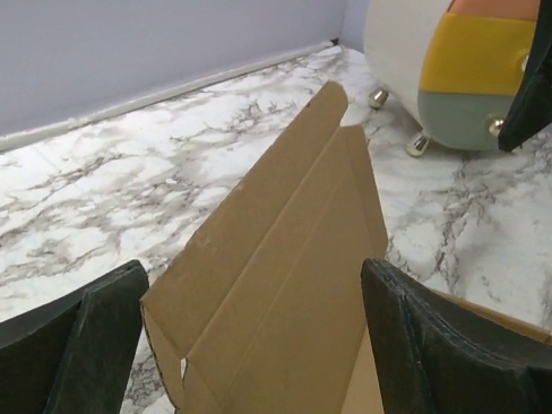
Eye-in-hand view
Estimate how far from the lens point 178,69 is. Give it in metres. approx. 0.637 metres
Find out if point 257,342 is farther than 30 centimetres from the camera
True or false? false
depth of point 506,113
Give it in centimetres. approx. 51.7 centimetres
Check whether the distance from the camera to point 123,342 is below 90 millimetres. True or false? false
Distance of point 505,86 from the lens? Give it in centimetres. approx. 49.0 centimetres
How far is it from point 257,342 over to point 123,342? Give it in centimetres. approx. 8.9 centimetres
